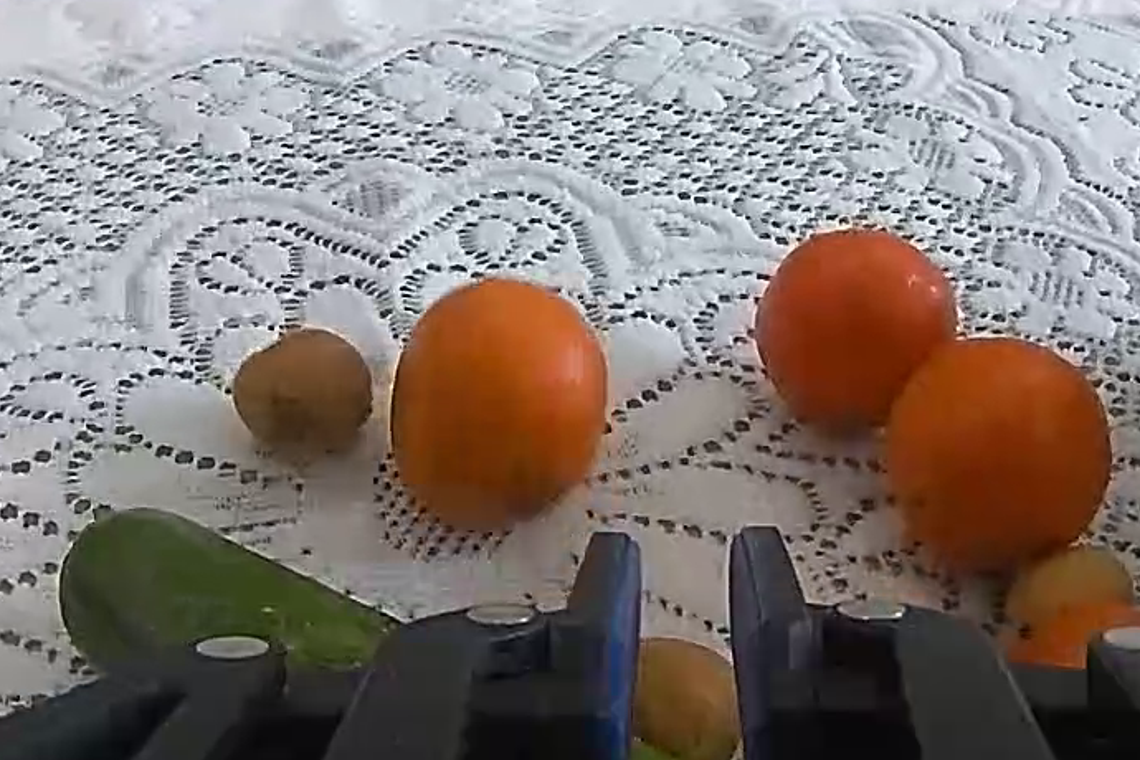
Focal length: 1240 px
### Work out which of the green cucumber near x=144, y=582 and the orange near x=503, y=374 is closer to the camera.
the green cucumber

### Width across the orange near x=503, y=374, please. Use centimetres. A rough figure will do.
approx. 4 centimeters

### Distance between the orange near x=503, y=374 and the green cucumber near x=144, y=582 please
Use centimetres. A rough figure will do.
approx. 7 centimeters

